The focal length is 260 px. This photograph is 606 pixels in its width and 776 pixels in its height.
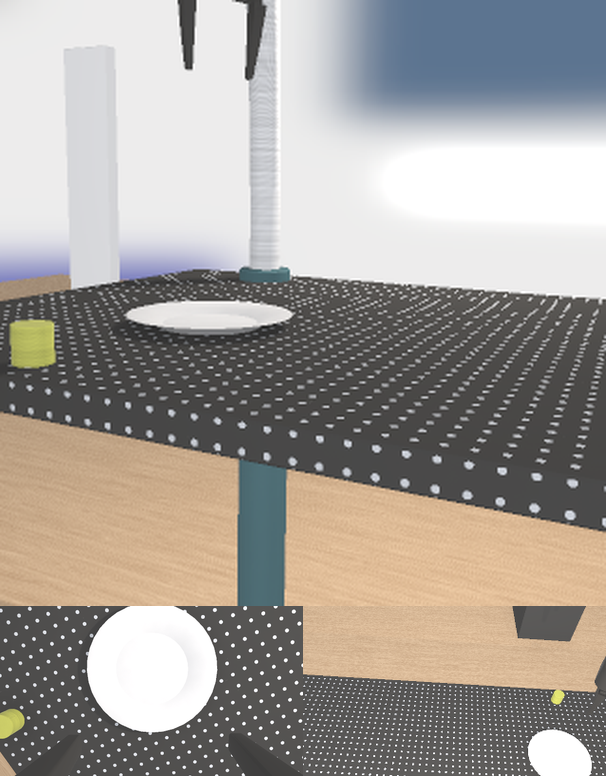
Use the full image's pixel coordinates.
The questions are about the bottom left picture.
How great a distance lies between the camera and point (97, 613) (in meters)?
0.388

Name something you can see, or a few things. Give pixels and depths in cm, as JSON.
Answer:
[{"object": "plate", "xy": [152, 667], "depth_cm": 39.7}, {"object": "cylinder", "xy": [6, 723], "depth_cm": 38.6}]

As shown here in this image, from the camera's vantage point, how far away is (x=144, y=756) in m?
0.428

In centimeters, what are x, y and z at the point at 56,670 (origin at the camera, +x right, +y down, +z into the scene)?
(-14.6, -3.1, 40.5)

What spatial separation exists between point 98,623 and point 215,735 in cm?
24.9

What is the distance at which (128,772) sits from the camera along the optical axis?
434mm

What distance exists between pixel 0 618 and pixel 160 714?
0.279m

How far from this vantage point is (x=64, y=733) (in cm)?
42.4

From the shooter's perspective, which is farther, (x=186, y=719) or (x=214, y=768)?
(x=214, y=768)

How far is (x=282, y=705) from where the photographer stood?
406 mm

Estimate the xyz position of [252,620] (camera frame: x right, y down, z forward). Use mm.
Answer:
(148, -104, 384)

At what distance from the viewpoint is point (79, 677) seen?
40.6 cm

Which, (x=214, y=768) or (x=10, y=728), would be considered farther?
(x=214, y=768)

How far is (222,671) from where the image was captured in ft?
1.309

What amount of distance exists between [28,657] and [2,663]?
43mm

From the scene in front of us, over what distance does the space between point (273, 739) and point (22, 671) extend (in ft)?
1.334

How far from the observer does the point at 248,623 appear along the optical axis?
1.263ft
